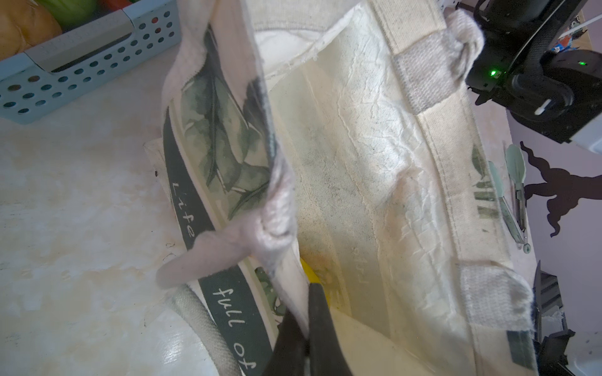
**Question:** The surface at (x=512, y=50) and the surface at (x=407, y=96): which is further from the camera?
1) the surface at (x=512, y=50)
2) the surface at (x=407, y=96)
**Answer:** 1) the surface at (x=512, y=50)

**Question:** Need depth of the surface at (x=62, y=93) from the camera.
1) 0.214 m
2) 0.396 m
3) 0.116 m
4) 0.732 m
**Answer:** 1) 0.214 m

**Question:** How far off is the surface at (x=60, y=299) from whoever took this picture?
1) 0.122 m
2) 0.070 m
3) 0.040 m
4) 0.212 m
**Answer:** 4) 0.212 m

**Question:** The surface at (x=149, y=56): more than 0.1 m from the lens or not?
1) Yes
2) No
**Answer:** 1) Yes

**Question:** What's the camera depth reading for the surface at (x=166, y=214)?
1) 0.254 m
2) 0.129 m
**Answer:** 1) 0.254 m

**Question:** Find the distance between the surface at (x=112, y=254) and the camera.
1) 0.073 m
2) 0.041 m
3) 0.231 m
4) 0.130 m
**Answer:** 3) 0.231 m

